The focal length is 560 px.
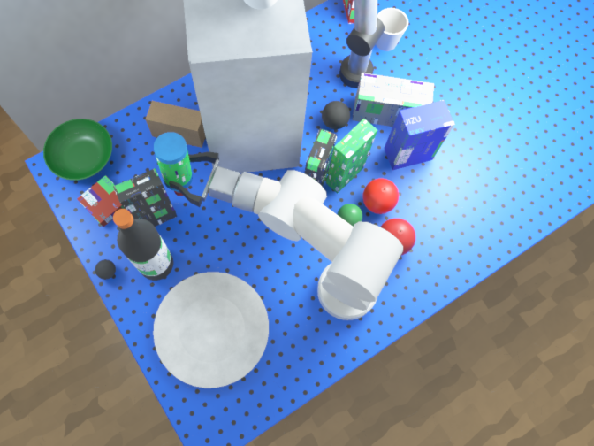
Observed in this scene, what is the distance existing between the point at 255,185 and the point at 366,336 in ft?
1.31

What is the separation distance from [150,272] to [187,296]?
97 millimetres

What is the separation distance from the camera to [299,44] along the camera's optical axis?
910mm

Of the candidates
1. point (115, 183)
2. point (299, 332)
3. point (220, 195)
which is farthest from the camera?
point (115, 183)

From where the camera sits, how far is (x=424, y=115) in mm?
1179

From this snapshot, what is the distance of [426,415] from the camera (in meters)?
1.89

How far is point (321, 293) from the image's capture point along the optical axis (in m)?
1.19

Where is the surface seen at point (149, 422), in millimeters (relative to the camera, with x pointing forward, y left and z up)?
(1837, 483, -654)

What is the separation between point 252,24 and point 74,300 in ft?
4.55

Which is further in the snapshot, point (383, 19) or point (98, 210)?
point (383, 19)

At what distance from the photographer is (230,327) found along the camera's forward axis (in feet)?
3.88

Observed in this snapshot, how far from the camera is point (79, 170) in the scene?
128.5 cm

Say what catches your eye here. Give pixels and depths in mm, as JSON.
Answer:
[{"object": "cup", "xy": [392, 26], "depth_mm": 1422}, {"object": "box", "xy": [176, 122], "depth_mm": 1249}, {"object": "ball", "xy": [105, 269], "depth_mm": 1175}, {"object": "plate", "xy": [210, 329], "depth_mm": 1181}]

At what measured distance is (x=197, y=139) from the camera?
128.4cm

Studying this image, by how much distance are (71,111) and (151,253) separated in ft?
2.93

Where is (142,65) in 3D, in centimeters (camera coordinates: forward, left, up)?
(174.7, 48.2, 49.0)

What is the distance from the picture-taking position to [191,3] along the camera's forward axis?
0.93m

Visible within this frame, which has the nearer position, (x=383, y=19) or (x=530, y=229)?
(x=530, y=229)
